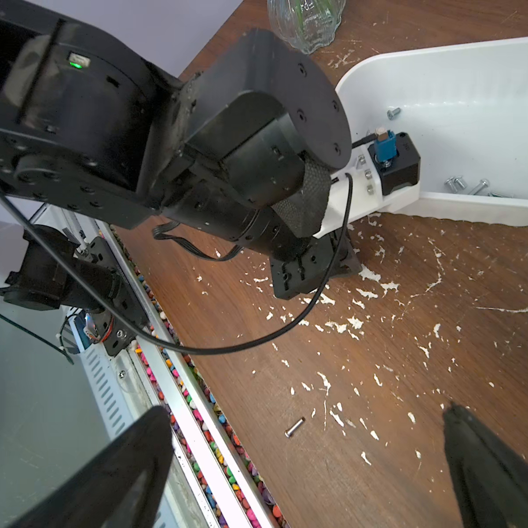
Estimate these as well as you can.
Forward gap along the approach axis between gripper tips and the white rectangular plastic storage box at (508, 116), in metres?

About 0.289 m

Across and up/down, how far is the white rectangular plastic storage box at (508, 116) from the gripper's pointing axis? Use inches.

Right 8.6 in, then up 2.8 in

